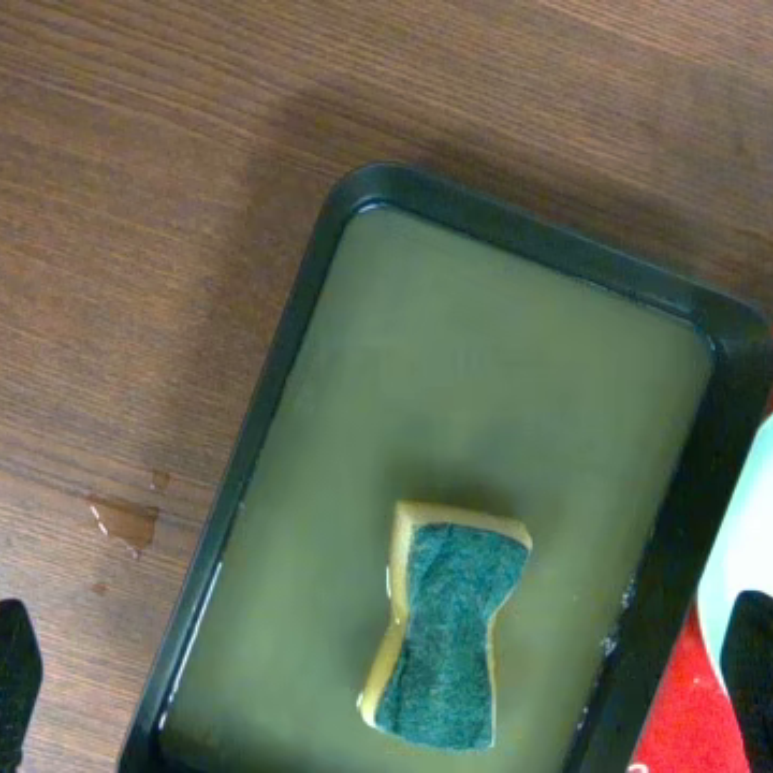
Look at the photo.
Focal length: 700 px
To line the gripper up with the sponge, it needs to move 29 mm to the right.
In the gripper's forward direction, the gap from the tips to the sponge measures 150 mm.
